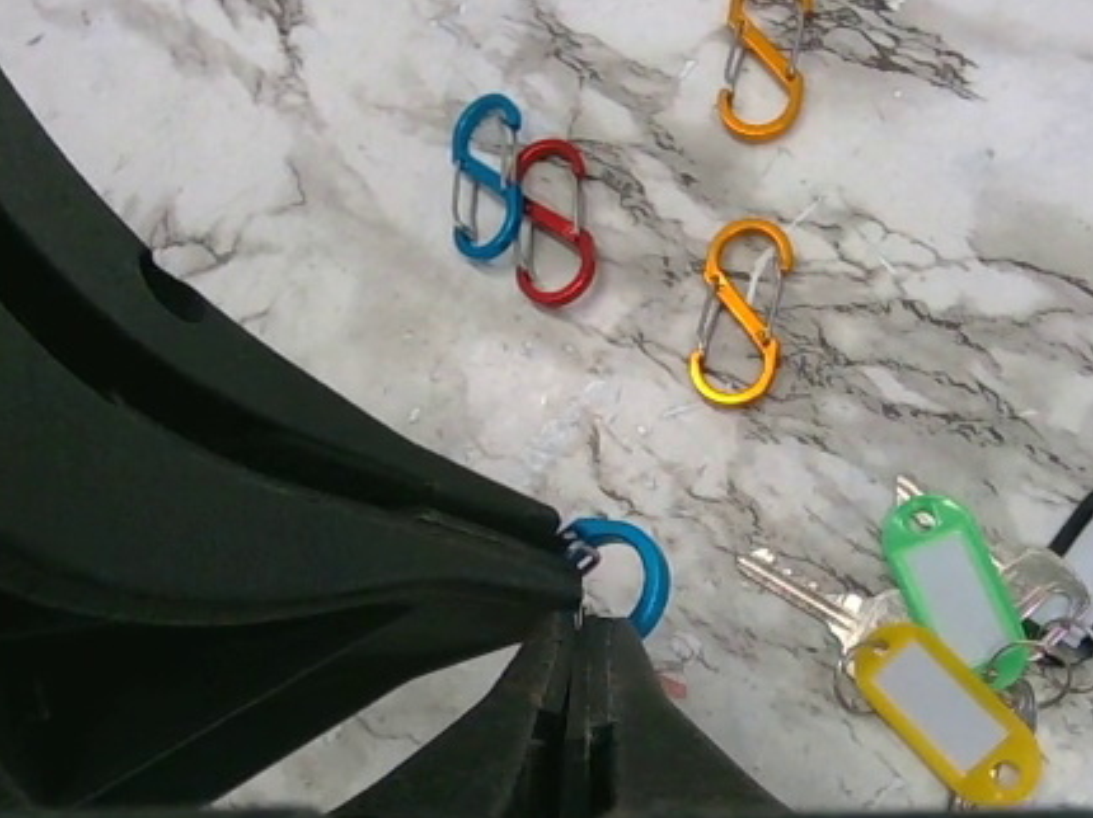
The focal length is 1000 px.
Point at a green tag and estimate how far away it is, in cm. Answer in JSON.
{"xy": [936, 549], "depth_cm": 23.6}
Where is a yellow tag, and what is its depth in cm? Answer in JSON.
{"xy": [946, 715], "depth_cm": 22.7}
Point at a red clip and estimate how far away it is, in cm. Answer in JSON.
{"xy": [563, 227], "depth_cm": 27.1}
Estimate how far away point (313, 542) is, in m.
0.107
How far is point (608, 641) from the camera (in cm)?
12.8
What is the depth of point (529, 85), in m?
0.291
